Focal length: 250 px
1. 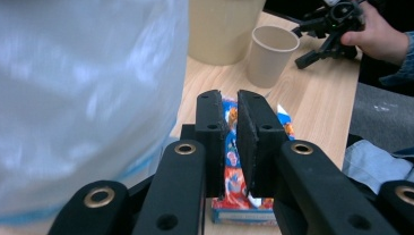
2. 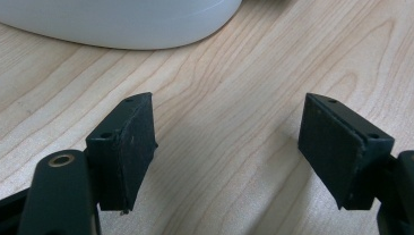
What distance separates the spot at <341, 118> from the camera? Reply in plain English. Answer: The camera is 7.2 centimetres from the spot at <341, 118>.
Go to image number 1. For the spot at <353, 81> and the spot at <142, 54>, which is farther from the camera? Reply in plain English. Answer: It would be the spot at <353, 81>.
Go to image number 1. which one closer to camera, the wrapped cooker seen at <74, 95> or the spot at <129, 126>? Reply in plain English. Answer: The wrapped cooker seen at <74, 95> is closest.
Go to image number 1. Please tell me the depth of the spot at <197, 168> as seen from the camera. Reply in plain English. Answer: The camera is 6.8 centimetres from the spot at <197, 168>.
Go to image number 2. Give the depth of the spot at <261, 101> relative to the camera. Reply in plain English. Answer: Approximately 11.5 centimetres.
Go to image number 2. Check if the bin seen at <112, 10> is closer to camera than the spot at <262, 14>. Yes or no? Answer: Yes.
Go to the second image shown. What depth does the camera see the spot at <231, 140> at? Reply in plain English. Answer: I'd estimate 10.7 centimetres.
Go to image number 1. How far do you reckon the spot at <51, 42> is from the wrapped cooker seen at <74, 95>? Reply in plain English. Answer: approx 1.9 centimetres
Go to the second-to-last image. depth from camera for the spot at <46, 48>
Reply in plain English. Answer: Estimated at 7.8 centimetres.
